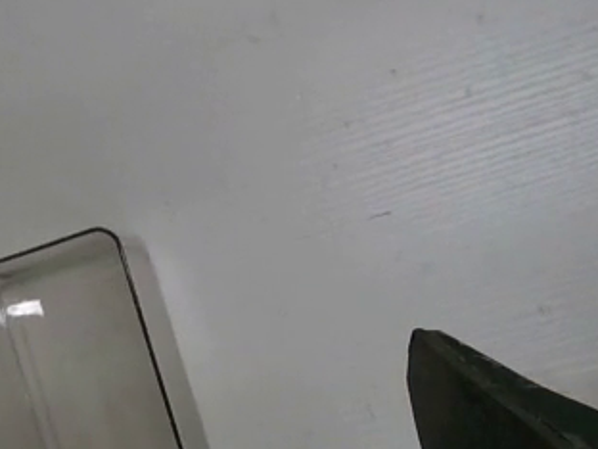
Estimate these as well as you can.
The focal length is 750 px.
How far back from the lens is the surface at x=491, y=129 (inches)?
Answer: Roughly 13.7 in
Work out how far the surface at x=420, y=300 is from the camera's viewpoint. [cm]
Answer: Roughly 34.3 cm
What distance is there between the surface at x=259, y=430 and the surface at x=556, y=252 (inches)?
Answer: Roughly 6.1 in
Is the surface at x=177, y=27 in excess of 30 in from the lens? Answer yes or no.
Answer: No
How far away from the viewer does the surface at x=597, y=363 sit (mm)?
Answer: Roughly 341 mm
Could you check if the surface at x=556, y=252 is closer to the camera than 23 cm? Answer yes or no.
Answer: No
